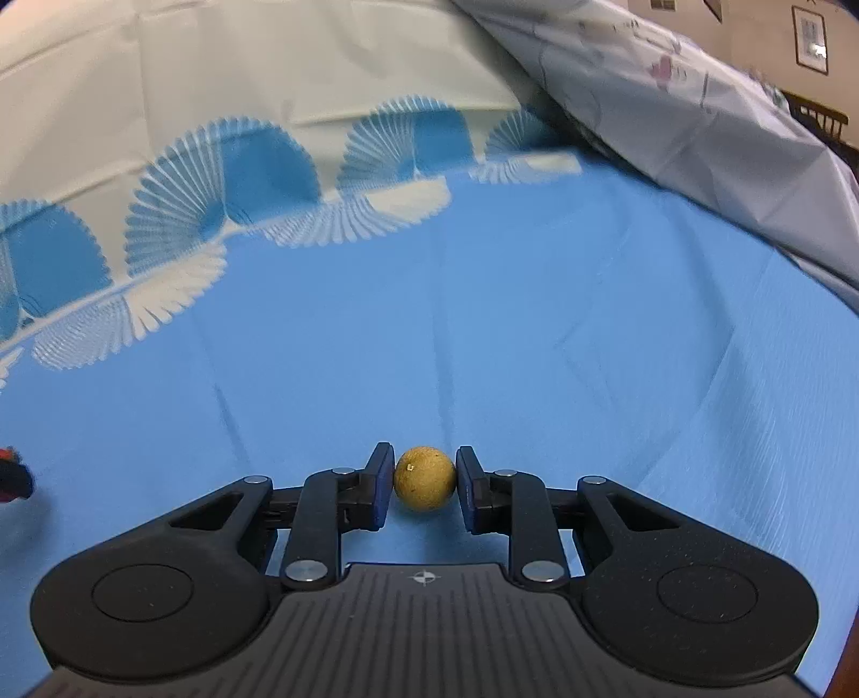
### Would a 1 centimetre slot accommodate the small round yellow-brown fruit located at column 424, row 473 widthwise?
no

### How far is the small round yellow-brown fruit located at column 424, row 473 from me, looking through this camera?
12.8 centimetres

